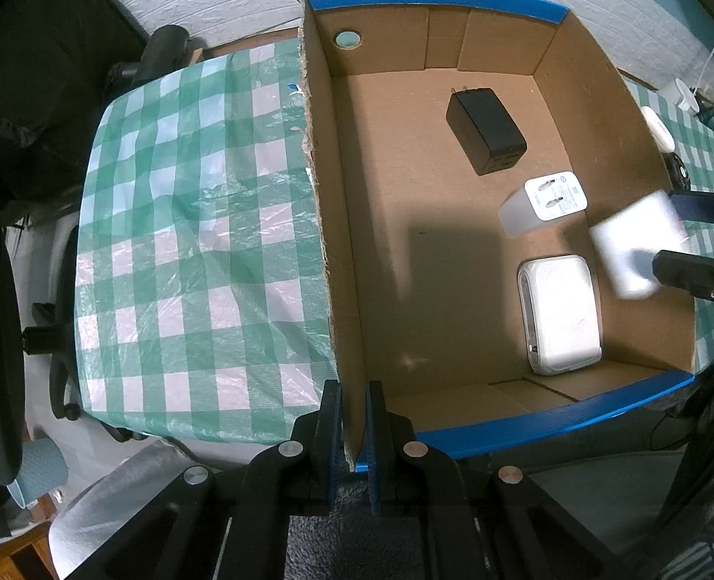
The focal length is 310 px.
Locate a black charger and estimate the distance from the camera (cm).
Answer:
(487, 133), 19.4 cm

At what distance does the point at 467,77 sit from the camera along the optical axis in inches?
9.46

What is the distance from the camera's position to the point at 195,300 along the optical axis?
9.58 inches

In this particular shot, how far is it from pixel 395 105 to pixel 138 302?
0.30m

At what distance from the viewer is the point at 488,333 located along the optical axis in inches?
8.67

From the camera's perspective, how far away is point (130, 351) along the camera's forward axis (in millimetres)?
239

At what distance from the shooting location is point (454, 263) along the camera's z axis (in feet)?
0.74

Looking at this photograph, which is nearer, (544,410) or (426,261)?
(544,410)

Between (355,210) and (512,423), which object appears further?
(355,210)

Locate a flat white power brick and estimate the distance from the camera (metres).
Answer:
(560,314), 0.190 metres

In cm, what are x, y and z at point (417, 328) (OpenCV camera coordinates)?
(4.5, 2.8, 22.4)

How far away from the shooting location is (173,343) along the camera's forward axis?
240mm

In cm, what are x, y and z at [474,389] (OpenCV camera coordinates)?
(8.4, 7.0, 20.0)

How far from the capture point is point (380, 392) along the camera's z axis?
10.9 cm

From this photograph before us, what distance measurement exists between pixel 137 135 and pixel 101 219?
10.4cm

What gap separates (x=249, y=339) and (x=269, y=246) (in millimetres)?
77

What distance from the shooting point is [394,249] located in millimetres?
231

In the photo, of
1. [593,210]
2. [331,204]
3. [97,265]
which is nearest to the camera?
[331,204]

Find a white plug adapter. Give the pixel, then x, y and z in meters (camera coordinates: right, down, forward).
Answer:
(545, 204), at (0.123, -0.058, 0.169)

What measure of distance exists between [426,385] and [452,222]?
0.417 ft
